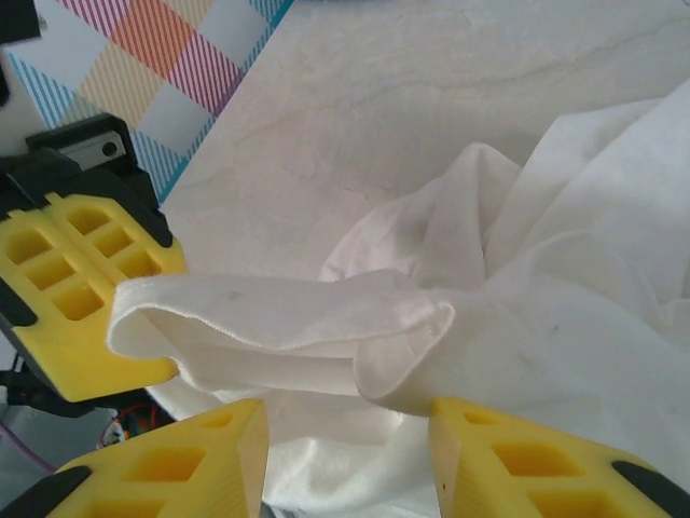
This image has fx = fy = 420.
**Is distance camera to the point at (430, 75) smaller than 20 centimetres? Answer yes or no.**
No.

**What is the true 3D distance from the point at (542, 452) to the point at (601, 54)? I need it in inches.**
12.8 inches.

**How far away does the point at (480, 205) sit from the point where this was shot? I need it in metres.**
0.250 metres.

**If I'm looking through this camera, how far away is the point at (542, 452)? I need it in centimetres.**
6.9 centimetres.

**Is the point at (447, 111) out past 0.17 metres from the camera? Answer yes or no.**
Yes.

